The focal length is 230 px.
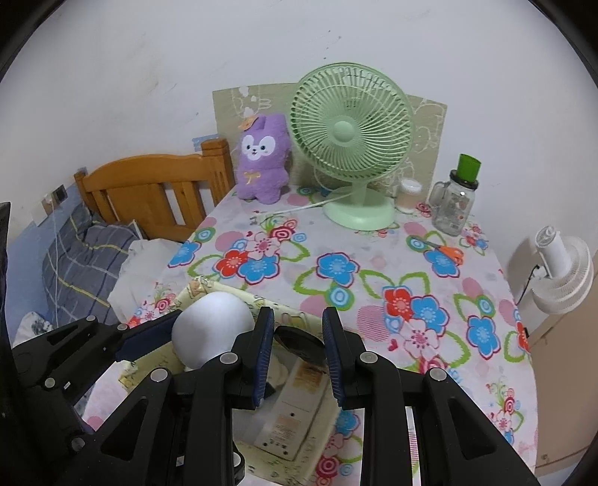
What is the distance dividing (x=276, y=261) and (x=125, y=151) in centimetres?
77.2

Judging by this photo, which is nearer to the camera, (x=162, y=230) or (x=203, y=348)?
(x=203, y=348)

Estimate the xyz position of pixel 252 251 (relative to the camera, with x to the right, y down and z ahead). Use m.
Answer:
(-0.084, -0.009, 0.429)

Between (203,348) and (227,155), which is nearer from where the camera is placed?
(203,348)

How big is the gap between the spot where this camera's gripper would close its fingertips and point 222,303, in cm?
4.6

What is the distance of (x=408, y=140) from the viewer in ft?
0.966

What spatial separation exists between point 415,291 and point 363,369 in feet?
1.064

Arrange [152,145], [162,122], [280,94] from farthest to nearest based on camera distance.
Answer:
1. [152,145]
2. [162,122]
3. [280,94]

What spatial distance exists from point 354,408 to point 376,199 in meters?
0.519

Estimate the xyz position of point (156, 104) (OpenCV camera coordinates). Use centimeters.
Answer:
(-44.0, -47.4, 50.0)

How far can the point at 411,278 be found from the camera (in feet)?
1.207

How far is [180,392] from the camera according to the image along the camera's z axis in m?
0.063

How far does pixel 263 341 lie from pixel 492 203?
2.430 ft

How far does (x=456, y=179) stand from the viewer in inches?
14.88

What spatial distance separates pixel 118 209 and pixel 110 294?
58.9 centimetres

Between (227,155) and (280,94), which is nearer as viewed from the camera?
(280,94)

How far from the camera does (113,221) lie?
867 millimetres

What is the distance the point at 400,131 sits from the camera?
11.24 inches

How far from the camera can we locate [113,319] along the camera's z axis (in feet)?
1.925

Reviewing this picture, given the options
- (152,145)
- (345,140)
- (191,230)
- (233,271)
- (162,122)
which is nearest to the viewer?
(345,140)

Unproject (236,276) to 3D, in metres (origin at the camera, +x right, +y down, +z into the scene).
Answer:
(-0.103, 0.034, 0.386)

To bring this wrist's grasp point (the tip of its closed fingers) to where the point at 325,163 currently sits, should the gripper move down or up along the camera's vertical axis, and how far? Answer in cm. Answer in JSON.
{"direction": "up", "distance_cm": 19.6}

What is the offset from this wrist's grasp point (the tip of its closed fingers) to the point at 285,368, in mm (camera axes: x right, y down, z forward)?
(-14, 96, 120)

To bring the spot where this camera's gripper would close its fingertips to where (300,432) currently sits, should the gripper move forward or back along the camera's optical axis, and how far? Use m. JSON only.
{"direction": "forward", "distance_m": 0.056}

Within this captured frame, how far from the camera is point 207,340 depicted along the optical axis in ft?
0.386

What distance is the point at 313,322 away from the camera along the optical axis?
0.212m

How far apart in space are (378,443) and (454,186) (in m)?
0.512
